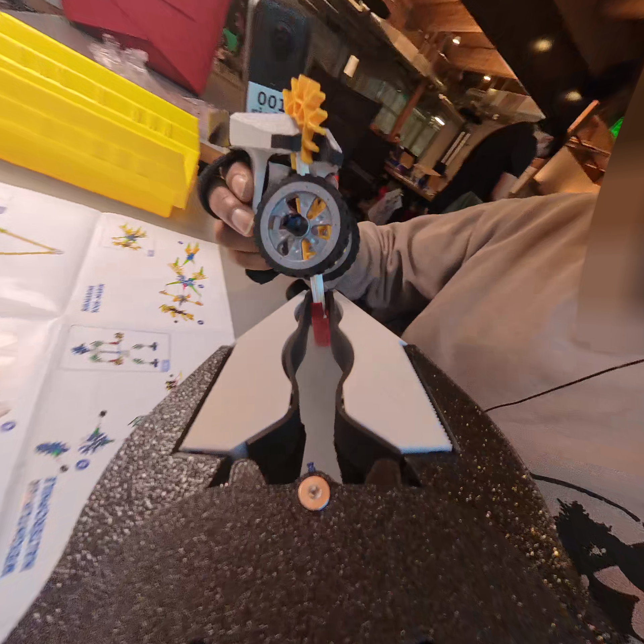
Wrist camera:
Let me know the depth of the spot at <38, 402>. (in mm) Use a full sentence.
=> The range from the camera to the spot at <38, 402> is 185mm.
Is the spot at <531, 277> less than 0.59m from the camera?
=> yes
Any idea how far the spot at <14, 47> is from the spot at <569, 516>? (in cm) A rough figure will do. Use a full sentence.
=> Measured in 3D, the distance from the spot at <14, 47> to the spot at <569, 516> is 83cm.
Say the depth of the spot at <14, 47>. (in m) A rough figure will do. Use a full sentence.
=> The z-distance from the camera to the spot at <14, 47> is 0.38m.
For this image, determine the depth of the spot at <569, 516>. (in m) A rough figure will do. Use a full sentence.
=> In this image, the depth of the spot at <569, 516> is roughly 0.20m.
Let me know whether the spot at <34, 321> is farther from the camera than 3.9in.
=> yes
